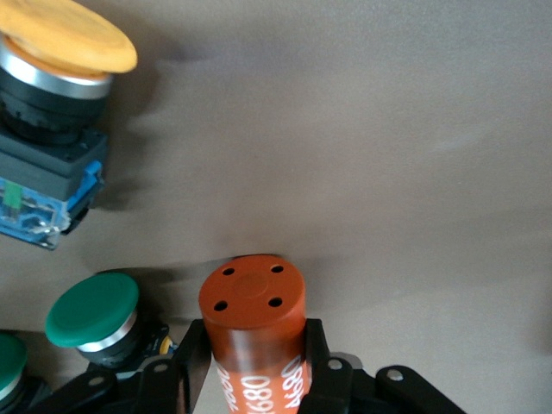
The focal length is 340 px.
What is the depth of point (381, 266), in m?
0.166
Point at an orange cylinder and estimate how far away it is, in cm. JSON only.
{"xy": [252, 297], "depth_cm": 13.4}
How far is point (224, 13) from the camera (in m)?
0.110
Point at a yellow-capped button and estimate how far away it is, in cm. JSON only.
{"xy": [60, 32], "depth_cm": 8.7}
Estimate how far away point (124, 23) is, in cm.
11.1
